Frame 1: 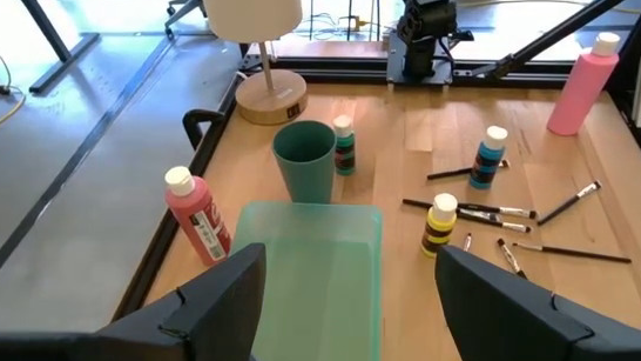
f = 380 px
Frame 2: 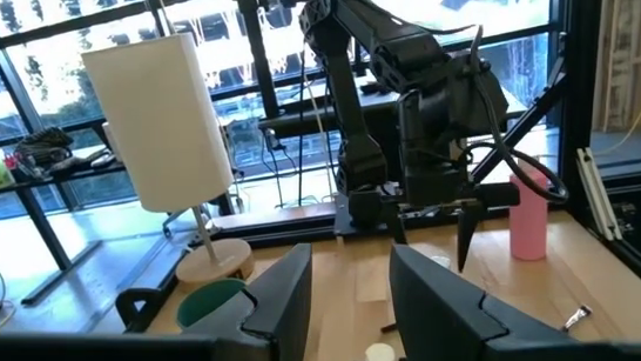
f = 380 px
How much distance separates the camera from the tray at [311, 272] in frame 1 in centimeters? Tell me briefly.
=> 51.0 cm or so.
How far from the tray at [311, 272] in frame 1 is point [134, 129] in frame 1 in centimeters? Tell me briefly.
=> Looks like 198.0 cm.
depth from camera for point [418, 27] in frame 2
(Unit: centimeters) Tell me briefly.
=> Approximately 46.8 cm.
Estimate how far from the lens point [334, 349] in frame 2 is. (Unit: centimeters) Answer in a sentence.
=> I'd estimate 48.1 cm.
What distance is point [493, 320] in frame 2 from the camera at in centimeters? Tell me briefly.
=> Depth: 6.3 cm.
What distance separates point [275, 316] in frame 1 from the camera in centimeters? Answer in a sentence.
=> The camera is 47.0 cm from point [275, 316] in frame 1.
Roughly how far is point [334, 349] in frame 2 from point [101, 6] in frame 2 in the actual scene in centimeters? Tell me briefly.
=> Roughly 363.8 cm.
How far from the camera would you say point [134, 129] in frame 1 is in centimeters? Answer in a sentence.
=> The camera is 214.2 cm from point [134, 129] in frame 1.
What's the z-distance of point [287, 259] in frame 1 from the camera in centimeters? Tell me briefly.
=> About 52.5 cm.
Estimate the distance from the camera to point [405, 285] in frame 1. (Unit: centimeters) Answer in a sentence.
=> That's 48.8 cm.
